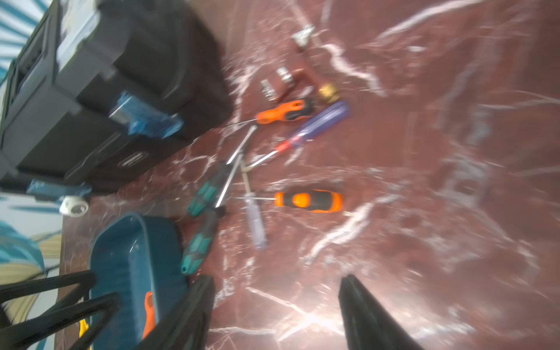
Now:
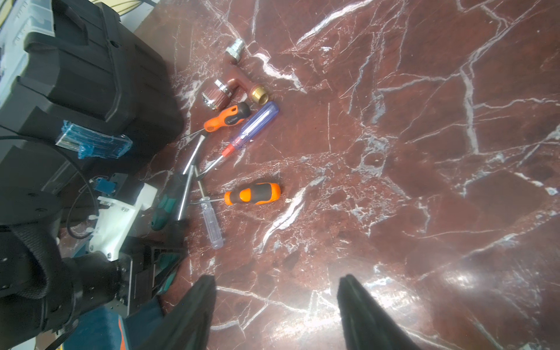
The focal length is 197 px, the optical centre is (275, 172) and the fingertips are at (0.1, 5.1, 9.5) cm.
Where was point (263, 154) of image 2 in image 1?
[323, 157]
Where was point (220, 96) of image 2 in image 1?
[281, 87]
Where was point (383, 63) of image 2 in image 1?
[491, 74]
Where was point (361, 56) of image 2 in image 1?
[462, 63]
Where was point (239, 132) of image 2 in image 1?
[298, 129]
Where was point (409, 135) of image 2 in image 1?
[518, 166]
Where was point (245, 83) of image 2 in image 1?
[312, 76]
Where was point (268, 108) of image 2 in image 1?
[338, 107]
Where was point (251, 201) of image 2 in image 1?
[307, 207]
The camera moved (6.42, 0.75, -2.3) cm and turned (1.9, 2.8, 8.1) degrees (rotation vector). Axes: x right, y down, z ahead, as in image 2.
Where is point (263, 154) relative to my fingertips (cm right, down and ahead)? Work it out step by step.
Match in image 1: (323, 157)
Lens distortion: small
Without the rotation = (323, 157) rotated by (-1.9, -2.8, -8.1) degrees = (311, 158)
Disparity in x = 311 - 263 = 48 px
Pixels from centre = 311 - 275 = 36 px
Depth = (focal length * move right - pixels from centre * move ahead) / disparity = (197 * 6.42 - 36 * (-2.3)) / 48 = (1264.74 - (-82.8)) / 48 = 1347.54 / 48 = 28.1 cm
Right of the camera ~ -1.6 cm
Down from the camera ~ -2.4 cm
Offset = (right, down, depth) - fingertips = (-1.6, -2.4, 28.1) - (0.1, 5.1, 9.5) = (-1.7, -7.5, 18.6) cm
Between the fingers? no
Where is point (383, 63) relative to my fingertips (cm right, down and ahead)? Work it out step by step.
Match in image 1: (491, 74)
Lens distortion: small
Without the rotation = (491, 74) rotated by (-1.9, -2.8, -8.1) degrees = (453, 60)
Disparity in x = 453 - 383 = 70 px
Pixels from centre = 453 - 275 = 178 px
Depth = (focal length * move right - pixels from centre * move ahead) / disparity = (197 * 6.42 - 178 * (-2.3)) / 70 = (1264.74 - (-409.4)) / 70 = 1674.14 / 70 = 23.9 cm
Right of the camera ~ 13.2 cm
Down from the camera ~ -12.4 cm
Offset = (right, down, depth) - fingertips = (13.2, -12.4, 23.9) - (0.1, 5.1, 9.5) = (13.1, -17.5, 14.4) cm
Between the fingers? no
